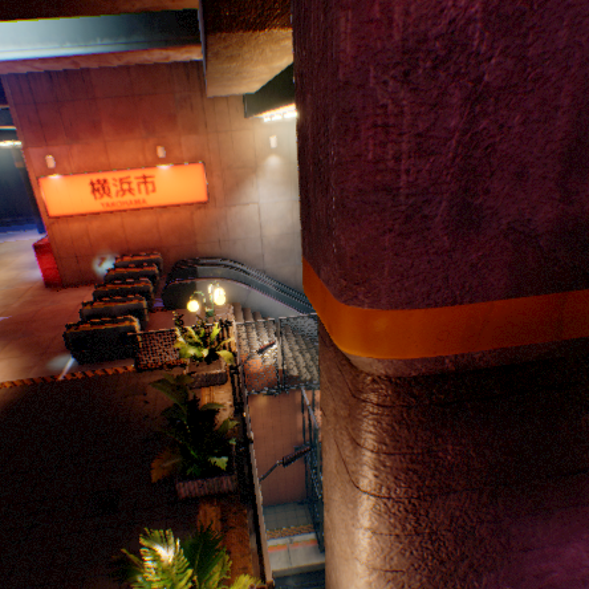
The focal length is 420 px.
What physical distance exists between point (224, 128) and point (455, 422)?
1734 cm

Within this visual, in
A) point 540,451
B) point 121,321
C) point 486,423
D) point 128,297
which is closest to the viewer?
point 486,423

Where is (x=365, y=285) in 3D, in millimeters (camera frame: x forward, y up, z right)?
(2416, 38, 388)

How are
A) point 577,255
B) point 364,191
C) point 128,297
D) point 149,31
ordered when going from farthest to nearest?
point 128,297 > point 149,31 > point 577,255 > point 364,191

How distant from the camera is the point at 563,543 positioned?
11.5 ft

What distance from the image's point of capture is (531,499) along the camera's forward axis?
10.7 ft

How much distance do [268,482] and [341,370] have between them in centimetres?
1254

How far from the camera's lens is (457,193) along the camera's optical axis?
87.4 inches

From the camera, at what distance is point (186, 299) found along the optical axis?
1548 cm

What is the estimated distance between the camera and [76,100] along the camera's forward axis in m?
16.5

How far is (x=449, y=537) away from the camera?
325 cm

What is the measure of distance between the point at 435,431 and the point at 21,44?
11.5 meters

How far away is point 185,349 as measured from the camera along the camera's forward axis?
33.9 ft

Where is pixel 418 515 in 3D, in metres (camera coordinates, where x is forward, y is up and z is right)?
(3.10, -1.65, 0.91)

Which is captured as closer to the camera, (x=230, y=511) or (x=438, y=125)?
(x=438, y=125)

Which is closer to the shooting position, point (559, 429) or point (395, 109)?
point (395, 109)

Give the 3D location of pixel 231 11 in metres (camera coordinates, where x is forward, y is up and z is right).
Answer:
(4.33, 2.73, -0.63)

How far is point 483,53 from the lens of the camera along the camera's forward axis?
2.02 meters

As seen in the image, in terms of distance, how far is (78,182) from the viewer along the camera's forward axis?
56.8 feet

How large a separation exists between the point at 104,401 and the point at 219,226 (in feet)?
35.3

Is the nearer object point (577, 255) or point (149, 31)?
point (577, 255)

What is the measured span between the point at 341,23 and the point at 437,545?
354 centimetres

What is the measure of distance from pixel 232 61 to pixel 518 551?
701cm
